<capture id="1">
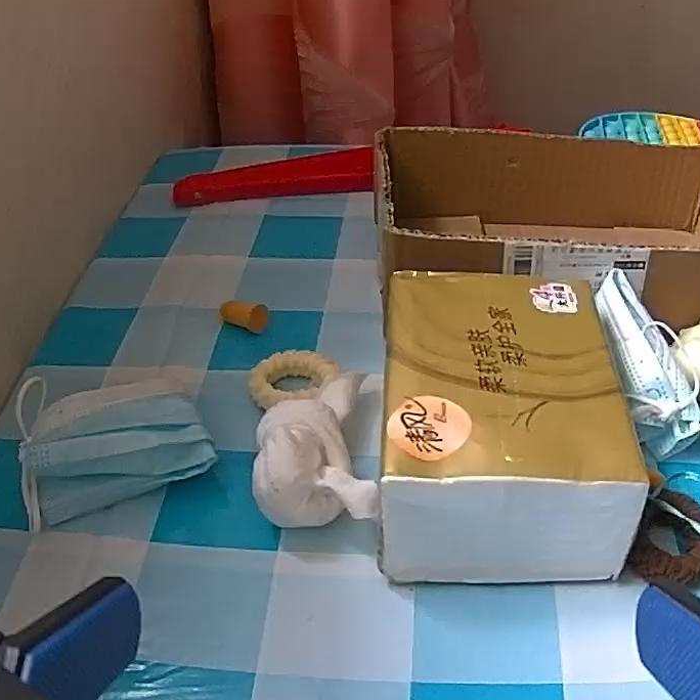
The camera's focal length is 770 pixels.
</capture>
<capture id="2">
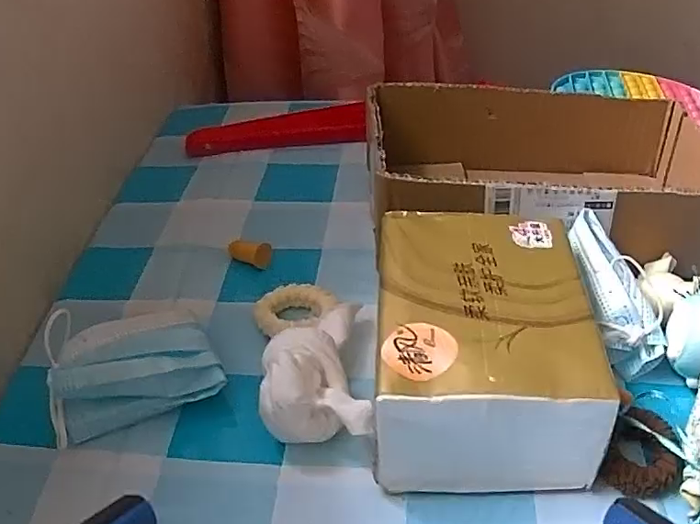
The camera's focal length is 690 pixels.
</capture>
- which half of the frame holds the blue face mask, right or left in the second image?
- left
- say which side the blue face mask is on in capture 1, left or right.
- left
